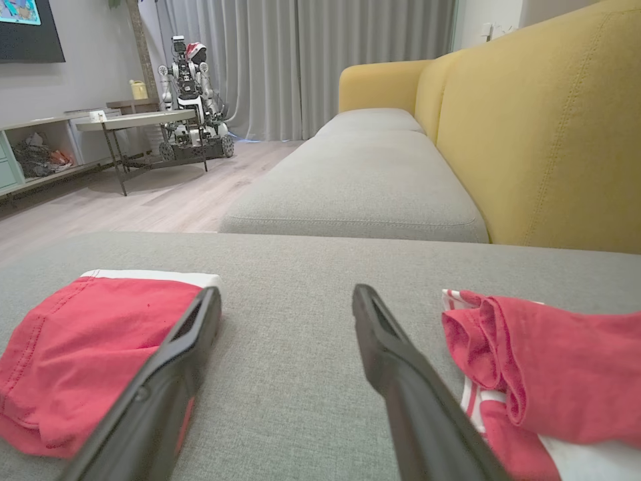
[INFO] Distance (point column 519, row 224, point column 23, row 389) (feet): 2.3
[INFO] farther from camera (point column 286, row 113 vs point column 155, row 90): point column 286, row 113
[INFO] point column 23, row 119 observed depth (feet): 7.0
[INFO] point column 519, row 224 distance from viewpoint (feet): 2.0
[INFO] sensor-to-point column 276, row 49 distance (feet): 11.8
